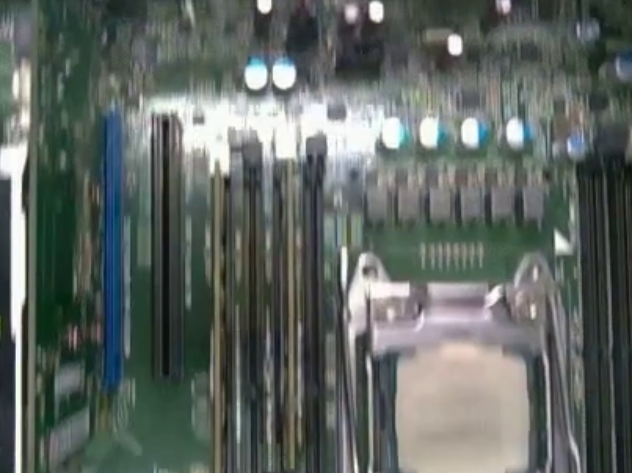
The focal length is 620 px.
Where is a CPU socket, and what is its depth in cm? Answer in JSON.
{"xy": [457, 442], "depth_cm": 20.0}
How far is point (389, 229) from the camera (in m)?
0.210
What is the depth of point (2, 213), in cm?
14.1
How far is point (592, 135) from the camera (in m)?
0.211
